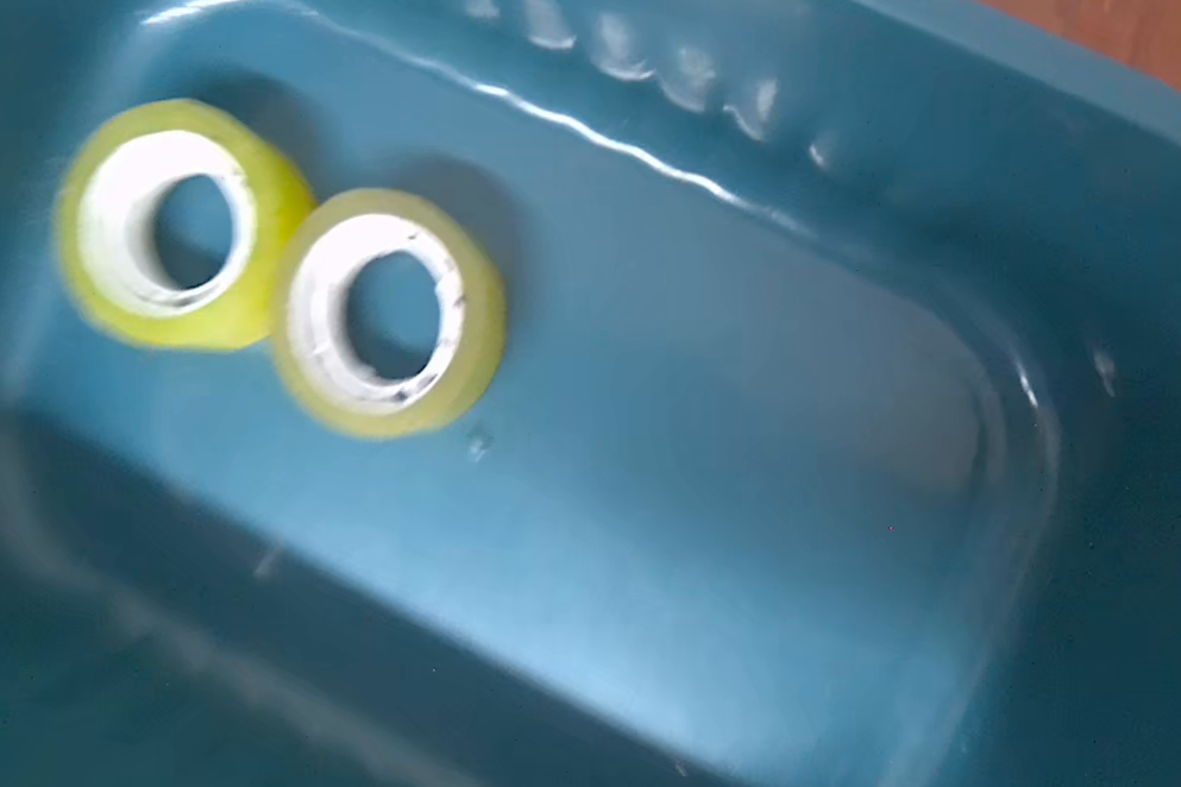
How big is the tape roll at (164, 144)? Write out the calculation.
True size ≈ 4.7 cm
Opposite edges: (62, 187), (278, 261)
Size in the image = √((278 − 62)² + (261 − 187)²) = 228 px
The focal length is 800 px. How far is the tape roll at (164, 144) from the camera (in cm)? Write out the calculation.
Distance from the camera = focal length × true size / size in the image = 800 × 4.7 / 228 = 16.5 cm
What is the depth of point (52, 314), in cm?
18.1
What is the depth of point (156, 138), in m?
0.162
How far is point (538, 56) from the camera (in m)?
0.159
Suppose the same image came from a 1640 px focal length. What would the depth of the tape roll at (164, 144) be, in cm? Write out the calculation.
Distance from the camera = focal length × true size / size in the image = 1640 × 4.7 / 228 = 33.8 cm
